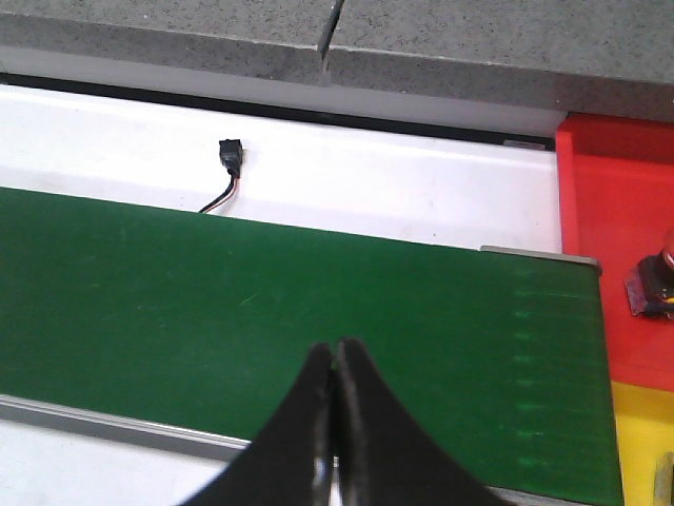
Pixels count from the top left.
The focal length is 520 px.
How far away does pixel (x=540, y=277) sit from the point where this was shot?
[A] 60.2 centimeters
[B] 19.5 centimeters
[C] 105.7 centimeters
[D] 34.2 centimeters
[D] 34.2 centimeters
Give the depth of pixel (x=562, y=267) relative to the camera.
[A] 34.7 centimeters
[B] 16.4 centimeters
[A] 34.7 centimeters
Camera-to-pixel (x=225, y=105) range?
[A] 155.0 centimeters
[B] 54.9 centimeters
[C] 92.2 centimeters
[B] 54.9 centimeters
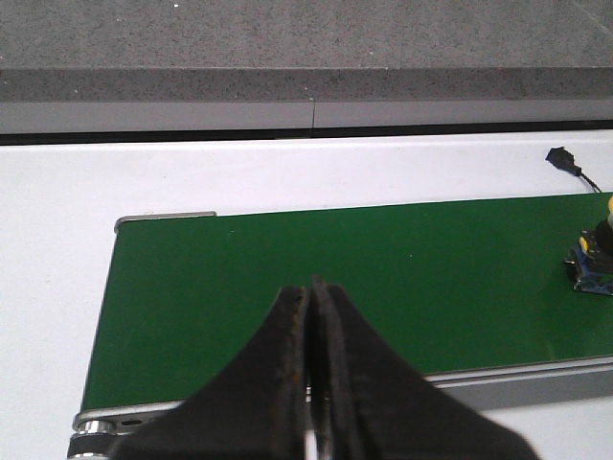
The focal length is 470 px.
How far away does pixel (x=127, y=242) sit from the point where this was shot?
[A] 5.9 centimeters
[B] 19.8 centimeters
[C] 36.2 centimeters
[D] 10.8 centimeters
[C] 36.2 centimeters
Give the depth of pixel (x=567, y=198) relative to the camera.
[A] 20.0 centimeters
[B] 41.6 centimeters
[B] 41.6 centimeters
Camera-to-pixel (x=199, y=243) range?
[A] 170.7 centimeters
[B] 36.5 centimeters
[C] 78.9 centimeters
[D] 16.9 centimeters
[B] 36.5 centimeters
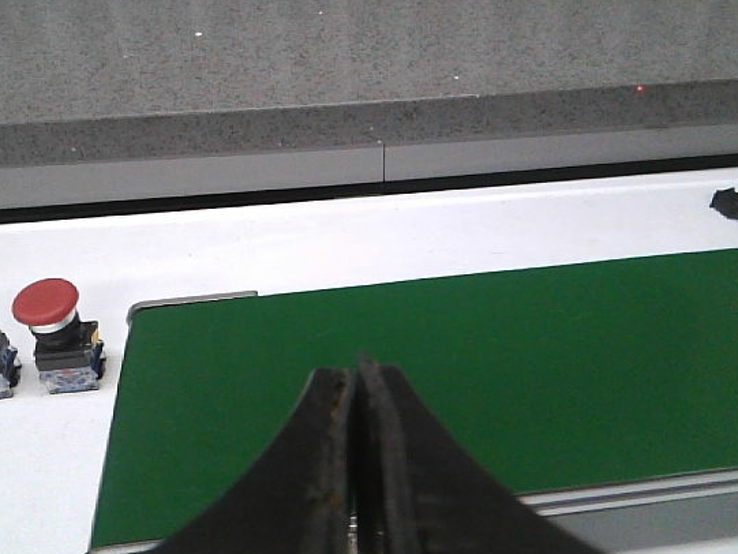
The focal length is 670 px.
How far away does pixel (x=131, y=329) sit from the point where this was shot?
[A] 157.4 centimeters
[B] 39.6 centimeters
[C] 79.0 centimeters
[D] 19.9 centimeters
[B] 39.6 centimeters
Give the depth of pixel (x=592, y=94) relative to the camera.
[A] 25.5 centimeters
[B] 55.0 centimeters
[B] 55.0 centimeters
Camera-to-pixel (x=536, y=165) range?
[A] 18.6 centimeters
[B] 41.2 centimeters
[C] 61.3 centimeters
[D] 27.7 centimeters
[C] 61.3 centimeters
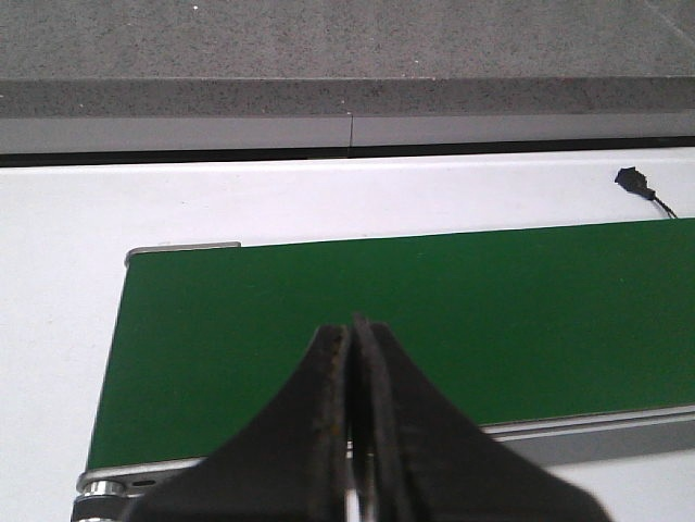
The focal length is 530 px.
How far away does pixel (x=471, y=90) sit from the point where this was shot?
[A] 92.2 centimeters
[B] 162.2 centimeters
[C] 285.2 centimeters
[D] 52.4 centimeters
[D] 52.4 centimeters
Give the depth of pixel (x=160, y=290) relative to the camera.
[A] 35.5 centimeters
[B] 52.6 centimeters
[A] 35.5 centimeters
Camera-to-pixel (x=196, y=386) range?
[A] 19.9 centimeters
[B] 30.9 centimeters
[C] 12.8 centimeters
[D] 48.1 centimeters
[B] 30.9 centimeters
